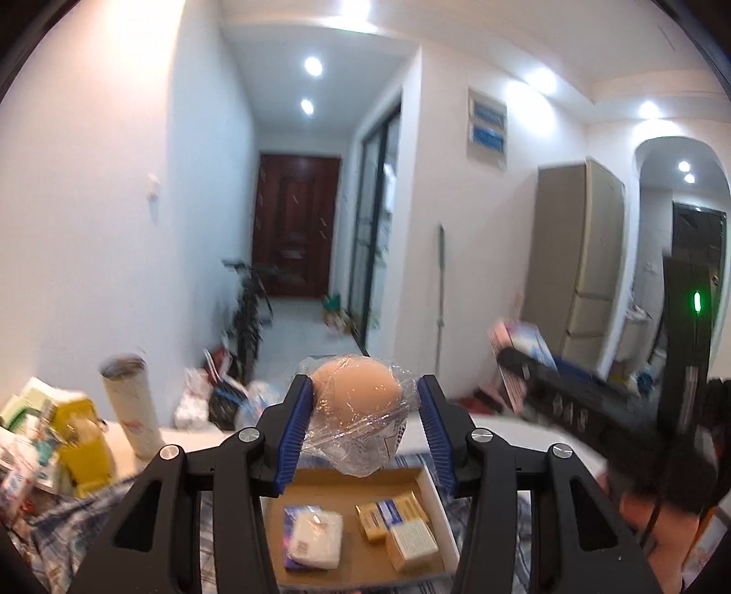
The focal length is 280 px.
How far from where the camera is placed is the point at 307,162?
365.2cm

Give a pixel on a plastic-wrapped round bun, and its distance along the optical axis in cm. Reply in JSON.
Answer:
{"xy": [354, 389], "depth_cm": 11.4}

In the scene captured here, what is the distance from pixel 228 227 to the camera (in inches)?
95.57

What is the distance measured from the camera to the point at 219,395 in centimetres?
128.7

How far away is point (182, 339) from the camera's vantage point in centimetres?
142.0

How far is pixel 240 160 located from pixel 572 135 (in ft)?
10.40

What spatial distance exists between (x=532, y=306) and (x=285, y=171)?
3588 millimetres

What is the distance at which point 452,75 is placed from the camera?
1240 mm

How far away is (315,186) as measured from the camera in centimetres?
378.4

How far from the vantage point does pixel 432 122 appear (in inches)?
51.91

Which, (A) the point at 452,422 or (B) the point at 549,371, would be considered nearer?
(A) the point at 452,422

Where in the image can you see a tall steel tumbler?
[130, 411]

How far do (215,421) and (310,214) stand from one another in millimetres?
3313

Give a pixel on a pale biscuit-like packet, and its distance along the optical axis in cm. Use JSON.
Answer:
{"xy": [414, 544], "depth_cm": 23.2}

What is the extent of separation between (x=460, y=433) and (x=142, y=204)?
51.15 inches

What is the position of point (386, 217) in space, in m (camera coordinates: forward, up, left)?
(2.408, 0.810, -0.189)

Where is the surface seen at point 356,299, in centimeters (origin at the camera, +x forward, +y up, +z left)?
(299.3, 8.9, 9.0)

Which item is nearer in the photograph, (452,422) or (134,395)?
(452,422)

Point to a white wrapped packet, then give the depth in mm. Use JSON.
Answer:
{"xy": [315, 539], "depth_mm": 233}

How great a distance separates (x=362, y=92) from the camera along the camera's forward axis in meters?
2.05

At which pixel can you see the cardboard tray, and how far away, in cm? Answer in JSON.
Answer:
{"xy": [334, 491], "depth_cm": 35.1}

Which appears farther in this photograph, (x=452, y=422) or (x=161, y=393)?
(x=161, y=393)
